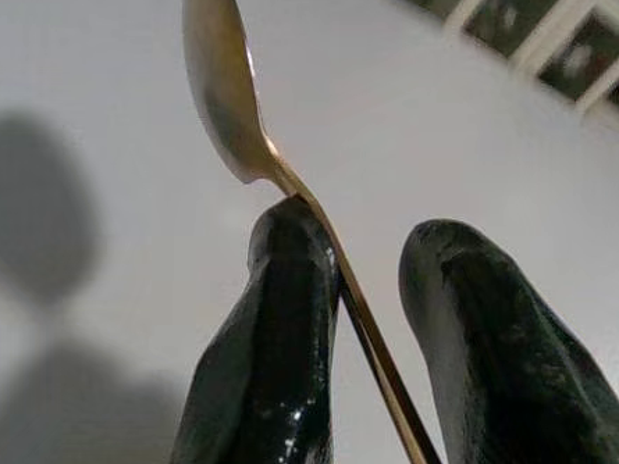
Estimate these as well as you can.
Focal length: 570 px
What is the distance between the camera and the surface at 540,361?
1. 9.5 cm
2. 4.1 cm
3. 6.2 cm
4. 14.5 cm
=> 3
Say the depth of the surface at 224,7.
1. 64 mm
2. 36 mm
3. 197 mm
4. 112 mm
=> 4
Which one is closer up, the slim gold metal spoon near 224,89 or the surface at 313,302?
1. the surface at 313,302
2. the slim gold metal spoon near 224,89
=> 1
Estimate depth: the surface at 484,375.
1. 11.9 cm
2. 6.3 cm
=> 2
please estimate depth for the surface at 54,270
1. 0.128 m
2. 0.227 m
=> 1
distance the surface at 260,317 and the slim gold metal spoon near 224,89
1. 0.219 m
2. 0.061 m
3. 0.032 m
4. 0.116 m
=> 2
